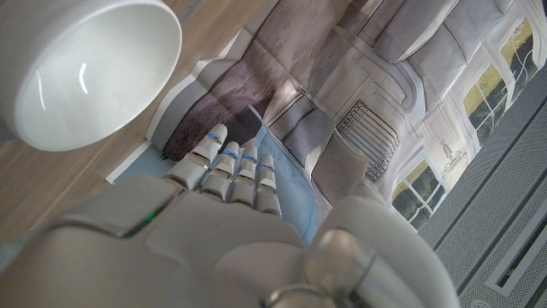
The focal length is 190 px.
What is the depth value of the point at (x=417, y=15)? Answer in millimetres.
524 millimetres.
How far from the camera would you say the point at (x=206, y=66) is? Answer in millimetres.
461 millimetres.
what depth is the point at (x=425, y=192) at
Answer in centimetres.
63.8 centimetres.
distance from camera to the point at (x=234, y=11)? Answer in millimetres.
417 millimetres.
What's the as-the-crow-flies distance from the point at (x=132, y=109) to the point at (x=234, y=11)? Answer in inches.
13.3 inches.
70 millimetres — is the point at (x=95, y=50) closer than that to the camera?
No.
